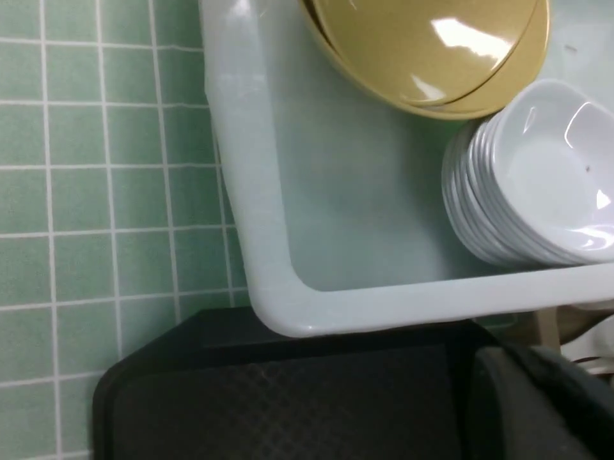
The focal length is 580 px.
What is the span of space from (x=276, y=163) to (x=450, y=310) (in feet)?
0.387

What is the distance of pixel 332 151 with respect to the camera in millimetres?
467

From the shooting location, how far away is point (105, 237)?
401 mm

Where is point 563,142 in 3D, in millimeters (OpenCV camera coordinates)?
(189, -65, 434)

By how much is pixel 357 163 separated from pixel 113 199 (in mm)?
190

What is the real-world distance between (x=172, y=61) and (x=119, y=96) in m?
0.051

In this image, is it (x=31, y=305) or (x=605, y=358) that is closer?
(x=31, y=305)

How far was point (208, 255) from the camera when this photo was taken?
41.8 cm

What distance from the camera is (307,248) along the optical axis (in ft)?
1.436

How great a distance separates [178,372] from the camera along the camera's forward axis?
0.389m

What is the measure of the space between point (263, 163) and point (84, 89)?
202 mm

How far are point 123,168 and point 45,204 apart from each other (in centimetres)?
5.8

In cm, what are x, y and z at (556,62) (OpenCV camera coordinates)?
(24.0, -16.2, 56.7)

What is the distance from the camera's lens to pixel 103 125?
421mm

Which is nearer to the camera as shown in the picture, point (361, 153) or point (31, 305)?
point (31, 305)

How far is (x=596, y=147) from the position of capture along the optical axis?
1.420ft

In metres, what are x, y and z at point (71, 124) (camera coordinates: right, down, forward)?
(-0.167, -0.075, 0.414)

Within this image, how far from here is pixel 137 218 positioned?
410mm

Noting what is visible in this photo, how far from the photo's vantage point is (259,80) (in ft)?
1.006

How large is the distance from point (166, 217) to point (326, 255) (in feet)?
0.399
